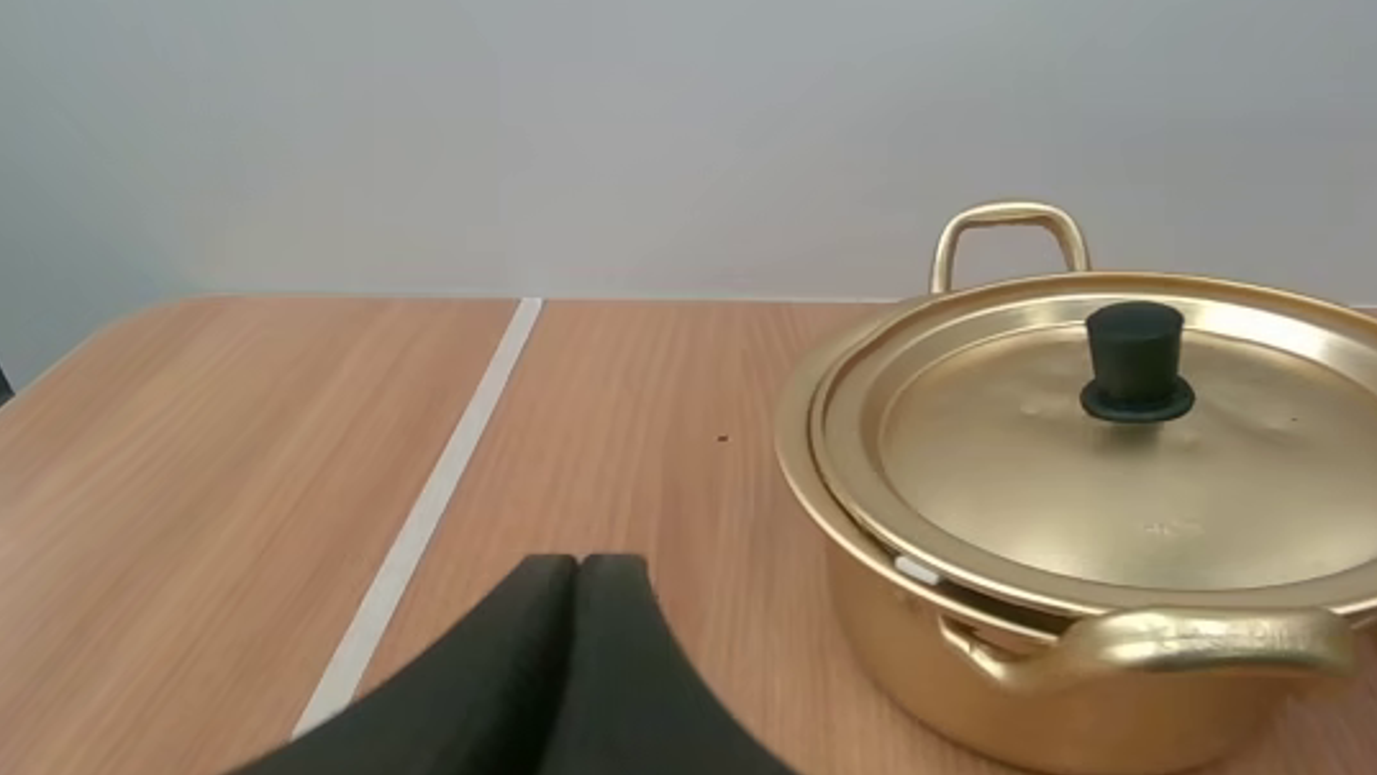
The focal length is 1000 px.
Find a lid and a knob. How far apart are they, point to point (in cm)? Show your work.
Lid: pixel (1185, 465), depth ≈ 23.8 cm
Knob: pixel (1132, 360), depth ≈ 24.8 cm
Offset across the image ≈ 2.6 cm
Depth offset = 24.8 − 23.8 = 1.0 cm
Straight-line distance = √(offset across the image² + depth offset²) = √(2.6² + 1.0²) = 2.8 cm
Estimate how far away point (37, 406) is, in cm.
43.5
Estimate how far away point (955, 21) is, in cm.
41.0
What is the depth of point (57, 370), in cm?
46.3
